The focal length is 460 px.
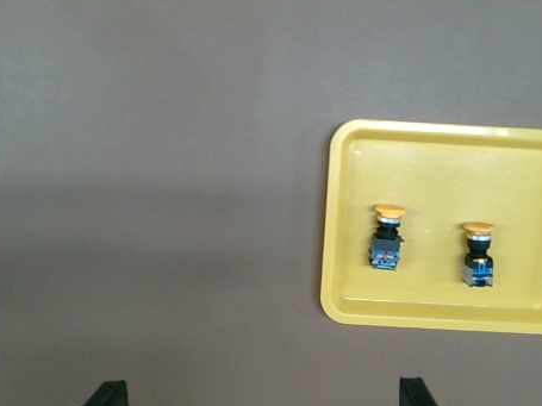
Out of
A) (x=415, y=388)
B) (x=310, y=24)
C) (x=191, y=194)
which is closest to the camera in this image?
(x=415, y=388)

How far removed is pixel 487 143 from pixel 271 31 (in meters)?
0.306

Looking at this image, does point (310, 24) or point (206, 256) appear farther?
point (206, 256)

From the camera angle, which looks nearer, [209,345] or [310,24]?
[310,24]

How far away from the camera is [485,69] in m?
0.564

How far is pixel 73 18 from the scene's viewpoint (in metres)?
0.589

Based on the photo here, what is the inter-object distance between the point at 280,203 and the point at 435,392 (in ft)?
1.136

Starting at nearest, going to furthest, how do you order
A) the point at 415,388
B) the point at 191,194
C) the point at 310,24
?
the point at 415,388, the point at 310,24, the point at 191,194

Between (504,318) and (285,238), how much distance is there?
311mm

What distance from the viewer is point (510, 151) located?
576 mm

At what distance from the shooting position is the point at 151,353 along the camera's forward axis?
646mm

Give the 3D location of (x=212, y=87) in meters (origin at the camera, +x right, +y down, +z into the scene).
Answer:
(-0.073, -0.145, 0.590)

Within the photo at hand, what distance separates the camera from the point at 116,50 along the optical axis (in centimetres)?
59.1

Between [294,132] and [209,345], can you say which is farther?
[209,345]

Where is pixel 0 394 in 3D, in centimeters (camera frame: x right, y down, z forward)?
(-39.0, 27.7, 67.0)

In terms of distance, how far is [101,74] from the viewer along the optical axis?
0.596 m

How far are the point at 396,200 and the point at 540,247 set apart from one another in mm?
204

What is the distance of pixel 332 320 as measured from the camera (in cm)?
62.3

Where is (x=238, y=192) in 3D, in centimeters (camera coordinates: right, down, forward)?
(-4.1, -1.4, 60.7)

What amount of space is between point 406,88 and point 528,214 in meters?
0.231

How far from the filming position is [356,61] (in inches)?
22.58

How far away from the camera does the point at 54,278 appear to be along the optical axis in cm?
63.9

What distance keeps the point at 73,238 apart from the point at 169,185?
0.152 metres
